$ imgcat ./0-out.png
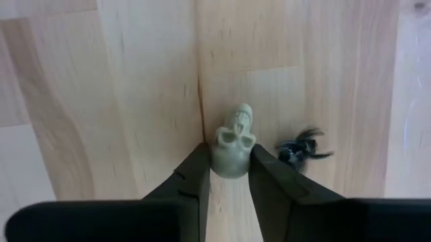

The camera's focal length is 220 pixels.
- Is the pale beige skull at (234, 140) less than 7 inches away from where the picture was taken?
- Yep.
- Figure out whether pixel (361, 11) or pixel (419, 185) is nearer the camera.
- Pixel (361, 11).
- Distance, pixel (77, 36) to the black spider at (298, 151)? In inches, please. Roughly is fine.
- 5 inches.
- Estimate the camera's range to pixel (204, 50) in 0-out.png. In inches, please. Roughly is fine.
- 4 inches.
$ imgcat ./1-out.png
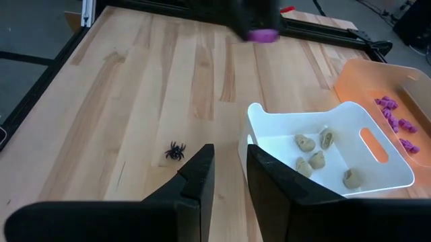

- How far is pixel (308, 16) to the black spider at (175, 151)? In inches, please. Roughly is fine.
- 25 inches.
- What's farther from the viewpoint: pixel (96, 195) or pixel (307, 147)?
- Pixel (307, 147).
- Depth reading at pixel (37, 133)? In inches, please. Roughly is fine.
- 12 inches.
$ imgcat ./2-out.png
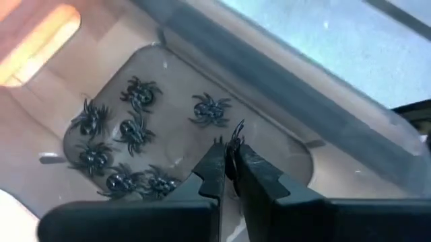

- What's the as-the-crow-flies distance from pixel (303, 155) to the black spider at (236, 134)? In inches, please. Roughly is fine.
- 2 inches.
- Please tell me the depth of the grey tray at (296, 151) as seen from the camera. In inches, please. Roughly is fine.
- 7 inches.
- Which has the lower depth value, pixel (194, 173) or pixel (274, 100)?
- Pixel (194, 173).
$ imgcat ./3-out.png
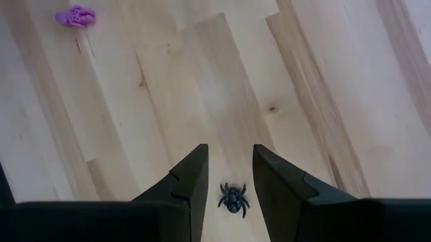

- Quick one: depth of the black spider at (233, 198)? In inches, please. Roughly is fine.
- 8 inches.
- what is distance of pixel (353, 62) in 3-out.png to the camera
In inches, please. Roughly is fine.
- 7 inches.
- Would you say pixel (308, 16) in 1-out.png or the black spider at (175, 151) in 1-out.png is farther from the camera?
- Pixel (308, 16) in 1-out.png.
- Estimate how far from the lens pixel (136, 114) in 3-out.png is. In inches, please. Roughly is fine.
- 8 inches.
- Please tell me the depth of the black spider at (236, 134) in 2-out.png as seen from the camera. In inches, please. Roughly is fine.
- 7 inches.
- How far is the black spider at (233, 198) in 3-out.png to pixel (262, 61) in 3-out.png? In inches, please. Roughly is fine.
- 5 inches.
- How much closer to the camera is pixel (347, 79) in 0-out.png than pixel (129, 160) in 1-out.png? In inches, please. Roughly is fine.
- 8 inches.
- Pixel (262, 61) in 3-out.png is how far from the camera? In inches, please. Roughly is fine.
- 7 inches.
